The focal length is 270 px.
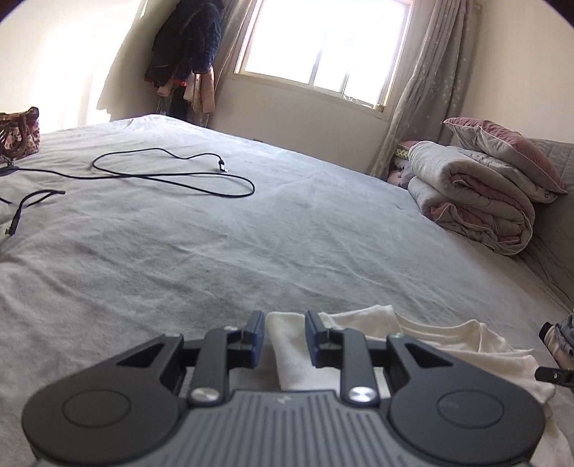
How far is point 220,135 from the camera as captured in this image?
1.16m

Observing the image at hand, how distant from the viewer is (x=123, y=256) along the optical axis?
9.27 inches

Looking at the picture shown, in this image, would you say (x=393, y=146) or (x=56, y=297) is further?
(x=393, y=146)

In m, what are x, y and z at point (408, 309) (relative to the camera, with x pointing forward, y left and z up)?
(0.297, -0.152, -0.069)

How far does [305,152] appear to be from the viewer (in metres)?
2.20

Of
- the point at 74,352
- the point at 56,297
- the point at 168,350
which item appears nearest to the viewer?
the point at 168,350

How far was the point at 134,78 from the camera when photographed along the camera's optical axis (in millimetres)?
1570

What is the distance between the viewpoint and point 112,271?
0.21 m

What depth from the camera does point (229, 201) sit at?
0.44 meters

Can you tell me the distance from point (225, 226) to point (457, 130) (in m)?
1.28

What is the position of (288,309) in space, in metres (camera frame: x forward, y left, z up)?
(0.241, -0.005, -0.052)

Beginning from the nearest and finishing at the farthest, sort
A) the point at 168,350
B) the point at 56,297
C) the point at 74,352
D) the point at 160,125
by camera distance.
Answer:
the point at 168,350
the point at 74,352
the point at 56,297
the point at 160,125

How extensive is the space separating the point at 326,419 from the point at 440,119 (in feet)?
8.28

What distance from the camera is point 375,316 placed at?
241 mm

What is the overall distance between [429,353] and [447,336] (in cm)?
24.0

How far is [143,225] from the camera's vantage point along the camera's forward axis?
0.963ft

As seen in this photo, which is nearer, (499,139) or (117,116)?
(499,139)

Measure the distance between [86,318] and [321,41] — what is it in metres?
2.61

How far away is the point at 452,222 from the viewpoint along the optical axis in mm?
775

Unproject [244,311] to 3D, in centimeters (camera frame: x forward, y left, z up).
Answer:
(22.3, 3.3, -5.0)

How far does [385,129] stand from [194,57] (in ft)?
5.47

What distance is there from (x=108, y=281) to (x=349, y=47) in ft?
8.53

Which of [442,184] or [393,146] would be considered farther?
[393,146]
